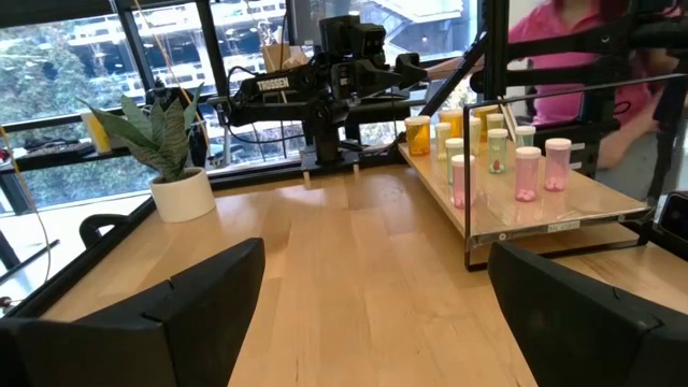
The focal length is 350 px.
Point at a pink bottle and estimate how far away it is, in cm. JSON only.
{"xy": [529, 154], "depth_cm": 40.1}
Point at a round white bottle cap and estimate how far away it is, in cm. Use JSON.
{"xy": [496, 133], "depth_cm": 49.6}
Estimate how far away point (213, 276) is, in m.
0.077
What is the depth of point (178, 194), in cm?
60.7
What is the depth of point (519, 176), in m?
0.419
